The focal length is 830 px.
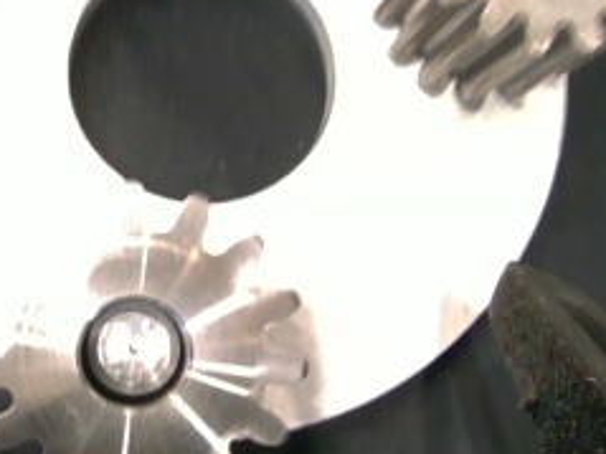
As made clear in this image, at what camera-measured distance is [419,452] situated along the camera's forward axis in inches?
6.63

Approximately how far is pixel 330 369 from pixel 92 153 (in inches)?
2.45

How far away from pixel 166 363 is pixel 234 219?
0.163 feet

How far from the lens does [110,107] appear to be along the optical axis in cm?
16.4

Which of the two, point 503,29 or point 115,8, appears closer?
point 503,29

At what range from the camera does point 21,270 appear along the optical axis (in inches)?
5.97

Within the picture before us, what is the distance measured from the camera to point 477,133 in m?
0.173

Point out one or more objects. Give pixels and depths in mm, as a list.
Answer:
- silver star-toothed larger gear [148, 369]: 116 mm

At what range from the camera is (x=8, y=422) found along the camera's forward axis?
0.369 ft

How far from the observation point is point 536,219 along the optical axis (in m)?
0.173

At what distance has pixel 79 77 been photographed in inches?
6.43

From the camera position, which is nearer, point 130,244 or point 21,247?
point 130,244

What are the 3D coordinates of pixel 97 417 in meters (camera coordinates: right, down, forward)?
(-0.029, 0.027, 0.113)

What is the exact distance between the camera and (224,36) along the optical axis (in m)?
0.171

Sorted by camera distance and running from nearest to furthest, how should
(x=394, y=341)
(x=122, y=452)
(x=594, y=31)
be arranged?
(x=122, y=452)
(x=594, y=31)
(x=394, y=341)

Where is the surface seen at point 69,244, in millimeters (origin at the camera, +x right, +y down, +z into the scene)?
(-45, 3, 155)

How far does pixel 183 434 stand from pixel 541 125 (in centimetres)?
9.9

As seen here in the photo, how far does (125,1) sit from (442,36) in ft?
0.202
